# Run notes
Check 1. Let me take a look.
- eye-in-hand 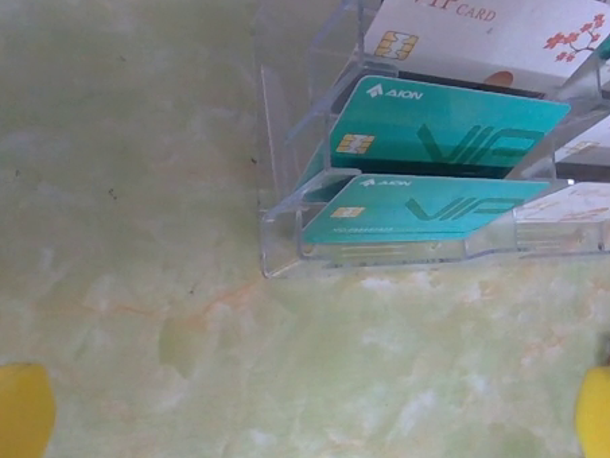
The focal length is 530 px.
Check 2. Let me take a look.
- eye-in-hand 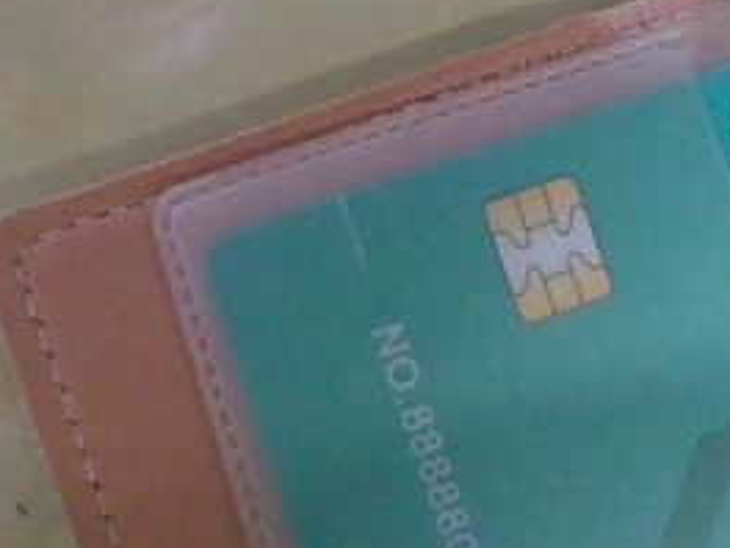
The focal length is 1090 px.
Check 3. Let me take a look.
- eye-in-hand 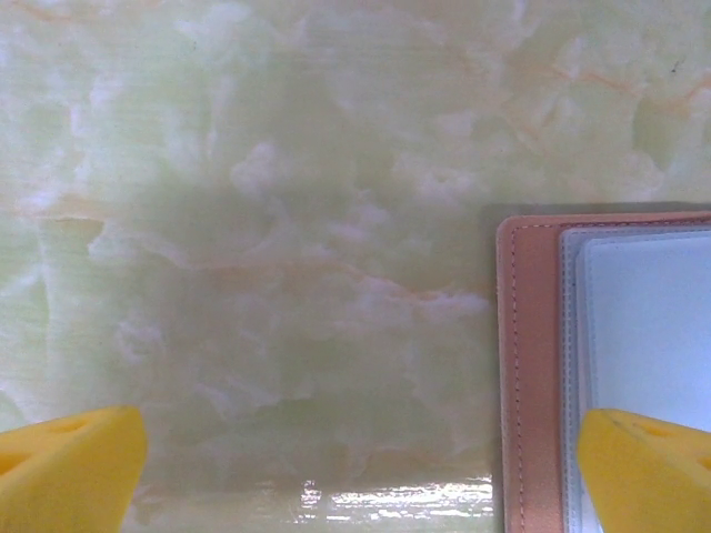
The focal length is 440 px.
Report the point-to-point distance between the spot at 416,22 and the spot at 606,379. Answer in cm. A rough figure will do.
11
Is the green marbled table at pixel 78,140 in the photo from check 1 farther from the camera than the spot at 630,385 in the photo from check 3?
Yep.
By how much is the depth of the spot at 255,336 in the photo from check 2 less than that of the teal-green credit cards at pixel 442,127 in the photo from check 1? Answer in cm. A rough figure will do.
7
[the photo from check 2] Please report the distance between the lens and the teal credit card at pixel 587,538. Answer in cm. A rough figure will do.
10
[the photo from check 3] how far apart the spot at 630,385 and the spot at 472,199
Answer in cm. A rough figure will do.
7
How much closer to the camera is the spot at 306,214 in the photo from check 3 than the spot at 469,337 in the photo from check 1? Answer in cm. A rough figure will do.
13
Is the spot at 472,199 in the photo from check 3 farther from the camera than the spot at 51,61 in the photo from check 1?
Nope.
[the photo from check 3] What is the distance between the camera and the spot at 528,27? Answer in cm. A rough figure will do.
12
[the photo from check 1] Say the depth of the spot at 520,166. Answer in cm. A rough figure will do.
21
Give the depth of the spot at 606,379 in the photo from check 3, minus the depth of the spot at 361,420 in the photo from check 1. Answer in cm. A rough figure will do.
-10
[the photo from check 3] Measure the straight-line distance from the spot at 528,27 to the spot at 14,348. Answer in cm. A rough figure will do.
16
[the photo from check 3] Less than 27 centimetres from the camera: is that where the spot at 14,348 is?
Yep.
